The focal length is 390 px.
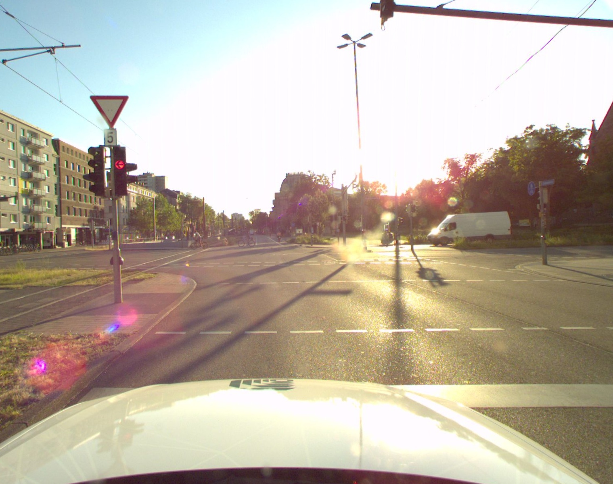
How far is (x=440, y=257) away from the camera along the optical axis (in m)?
21.1

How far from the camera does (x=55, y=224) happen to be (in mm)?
66947

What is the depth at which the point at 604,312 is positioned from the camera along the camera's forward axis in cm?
788

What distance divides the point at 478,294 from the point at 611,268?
8388 mm

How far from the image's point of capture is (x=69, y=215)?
72279 millimetres

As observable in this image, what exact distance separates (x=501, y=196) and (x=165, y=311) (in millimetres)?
76025

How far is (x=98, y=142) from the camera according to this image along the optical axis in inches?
346

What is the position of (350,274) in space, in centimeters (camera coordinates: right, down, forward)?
(140, 109, 1396)

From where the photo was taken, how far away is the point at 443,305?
27.3 feet

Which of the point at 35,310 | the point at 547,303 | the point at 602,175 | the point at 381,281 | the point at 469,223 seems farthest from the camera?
the point at 602,175

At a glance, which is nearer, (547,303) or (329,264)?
(547,303)

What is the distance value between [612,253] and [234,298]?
2281cm

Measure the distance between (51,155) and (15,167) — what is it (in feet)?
36.8

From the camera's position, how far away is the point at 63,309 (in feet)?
25.3

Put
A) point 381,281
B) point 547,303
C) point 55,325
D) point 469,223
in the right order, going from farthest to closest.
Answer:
point 469,223, point 381,281, point 547,303, point 55,325

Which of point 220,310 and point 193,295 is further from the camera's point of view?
point 193,295

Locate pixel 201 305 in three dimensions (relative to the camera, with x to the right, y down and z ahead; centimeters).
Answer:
(-230, 134, 816)

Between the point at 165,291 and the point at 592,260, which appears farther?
the point at 592,260

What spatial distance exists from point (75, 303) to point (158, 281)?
12.6 feet

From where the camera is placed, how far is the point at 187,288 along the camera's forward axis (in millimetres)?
10453

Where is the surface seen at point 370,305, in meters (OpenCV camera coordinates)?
(1.23, 1.26, 8.29)

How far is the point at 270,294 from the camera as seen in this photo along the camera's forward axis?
9722 millimetres

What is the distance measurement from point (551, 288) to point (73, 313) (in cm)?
1143
